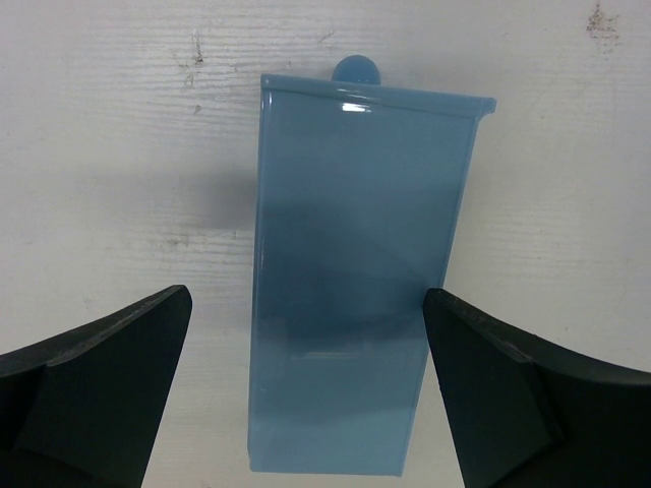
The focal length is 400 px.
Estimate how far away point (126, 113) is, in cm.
18.6
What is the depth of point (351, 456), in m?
0.18
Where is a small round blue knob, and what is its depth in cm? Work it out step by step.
Pixel: (356, 68)
Endpoints: (336, 67), (378, 70)
Size in pixels = sqrt((378 - 336)^2 + (70 - 67)^2) = 42 px
Physical size ≈ 2.0 cm
Distance = focal length * physical size / size in pixels = 400 * 2.0 / 42 = 19.0 cm
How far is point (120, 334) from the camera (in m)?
0.10
